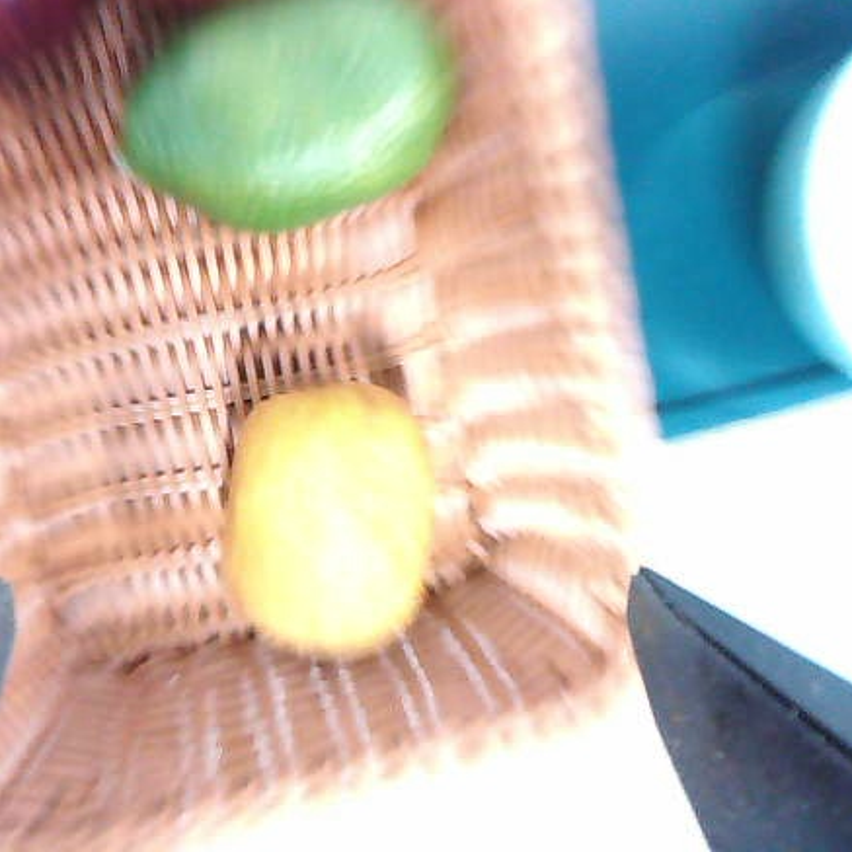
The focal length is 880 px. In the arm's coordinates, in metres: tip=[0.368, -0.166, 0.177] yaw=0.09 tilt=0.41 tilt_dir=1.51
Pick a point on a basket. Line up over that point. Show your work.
Basket: at (22, 346)
Spot straight below the gripper: (306, 524)
Gap right in the image ≈ -0.080 m
Gap up in the image ≈ 0.048 m
Image right, in the arm's axes = (cos(yaw), sin(yaw)) = (cos(0.09), sin(0.09)) = (0.996, 0.090)
Image up, in the arm's axes = (-sin(yaw), cos(yaw)) = (-0.090, 0.996)
Move = gap right * image right + gap up * image up = -0.080 * (0.996, 0.090) + 0.048 * (-0.090, 0.996) = (-0.084, 0.041) m
Goal = tip + move = (0.368, -0.166) + (-0.084, 0.041) = (0.284, -0.125) m
Distance to move = sqrt((-0.084)^2 + 0.041^2) = 0.093 m
Lined up already (within 0.02 m)? 0.093 >= 0.02, so no
